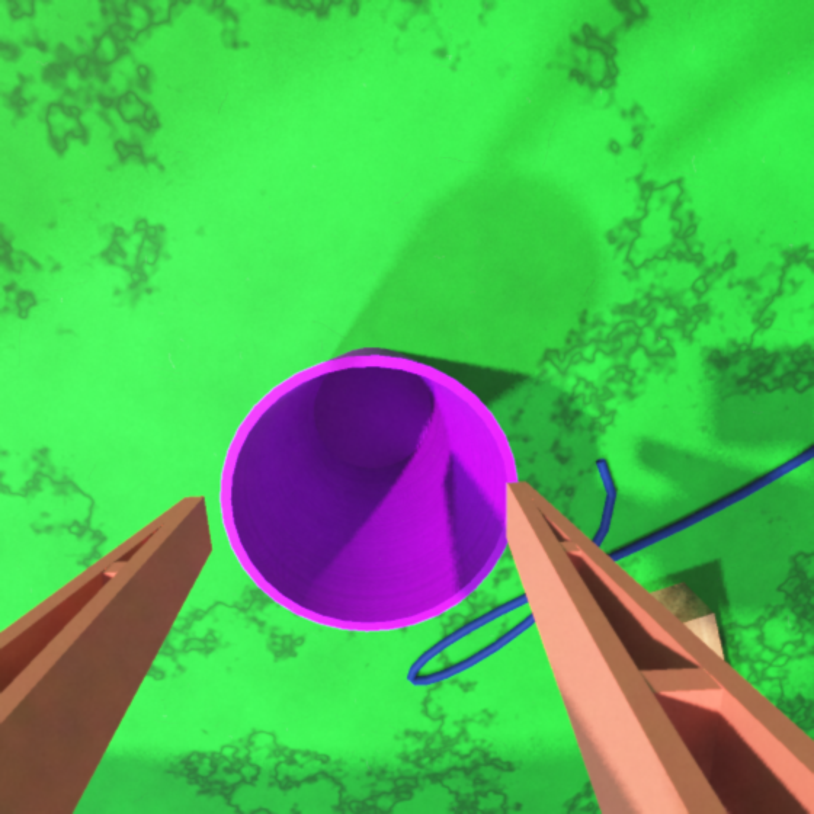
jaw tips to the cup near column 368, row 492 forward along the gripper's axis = 12.5 cm.
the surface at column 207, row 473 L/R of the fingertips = Left.
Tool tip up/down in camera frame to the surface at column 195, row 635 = Down.
